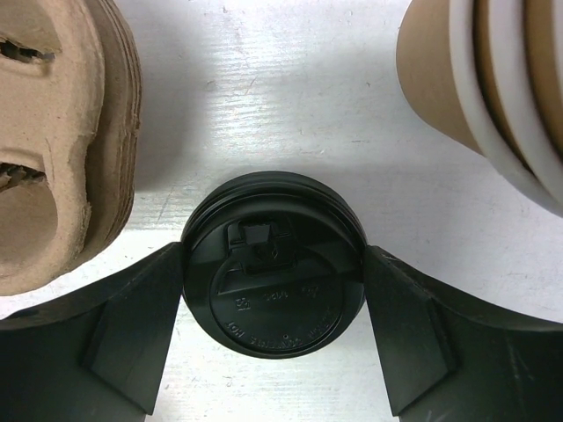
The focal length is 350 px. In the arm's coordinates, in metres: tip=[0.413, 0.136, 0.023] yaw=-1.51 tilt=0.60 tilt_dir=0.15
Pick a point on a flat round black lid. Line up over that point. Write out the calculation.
Flat round black lid: at (273, 299)
Where the gripper would land: (272, 253)
Error right in the image ≈ 0.000 m
Error up in the image ≈ -0.018 m
Image right, in the arm's axes = (cos(yaw), sin(yaw)) = (cos(-1.51), sin(-1.51)) = (0.061, -0.998)
Image up, in the arm's axes = (-sin(yaw), cos(yaw)) = (0.998, 0.061)
Move = error right * image right + error up * image up = 0.000 * (0.061, -0.998) + (-0.018) * (0.998, 0.061) = (-0.018, -0.001) m
Goal = tip + move = (0.413, 0.136) + (-0.018, -0.001) = (0.395, 0.135) m
Length of the move = sqrt((-0.018)^2 + (-0.001)^2) = 0.018 m
Lined up before the move (within 0.02 m)? 0.018 < 0.02, so yes
